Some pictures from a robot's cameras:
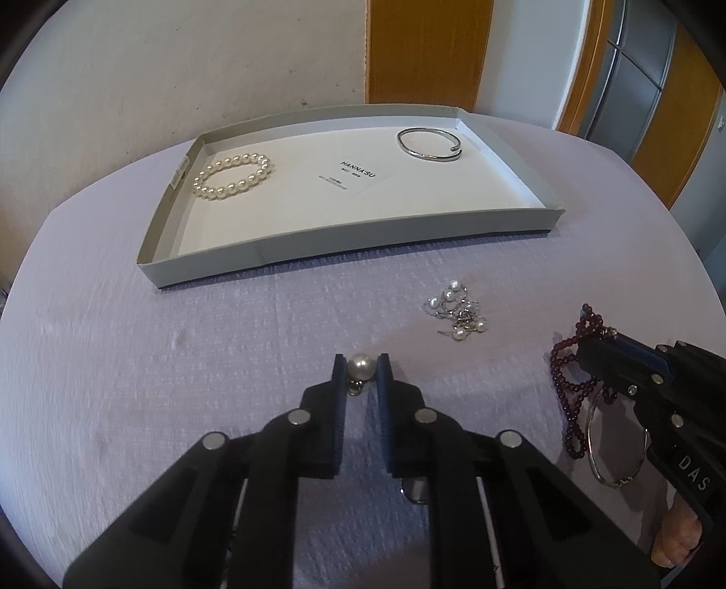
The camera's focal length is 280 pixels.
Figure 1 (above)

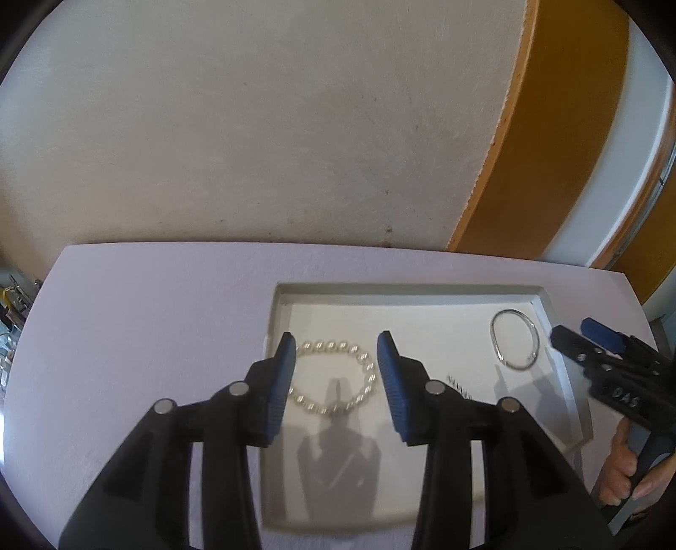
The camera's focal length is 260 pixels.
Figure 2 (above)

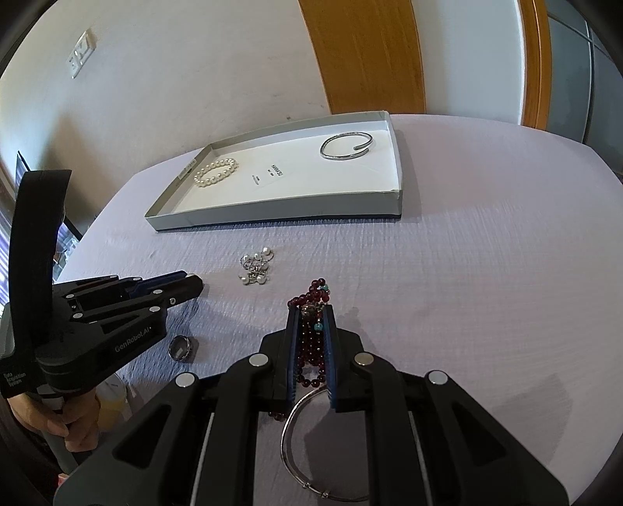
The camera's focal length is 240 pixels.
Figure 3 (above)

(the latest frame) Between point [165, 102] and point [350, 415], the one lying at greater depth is point [165, 102].
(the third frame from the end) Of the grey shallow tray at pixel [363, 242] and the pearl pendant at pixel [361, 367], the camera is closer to the pearl pendant.
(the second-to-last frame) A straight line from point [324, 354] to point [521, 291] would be 22.7 cm long.
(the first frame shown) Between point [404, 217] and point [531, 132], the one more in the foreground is point [404, 217].
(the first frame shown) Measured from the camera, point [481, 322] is 14.2 cm away.
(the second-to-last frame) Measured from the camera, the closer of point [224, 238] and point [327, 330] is point [327, 330].
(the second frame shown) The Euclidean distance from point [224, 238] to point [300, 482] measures 27.4 cm.
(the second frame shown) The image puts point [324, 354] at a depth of 20.1 cm.
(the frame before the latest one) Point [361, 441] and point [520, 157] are 29.3 cm apart.
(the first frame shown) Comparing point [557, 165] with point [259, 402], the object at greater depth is point [557, 165].
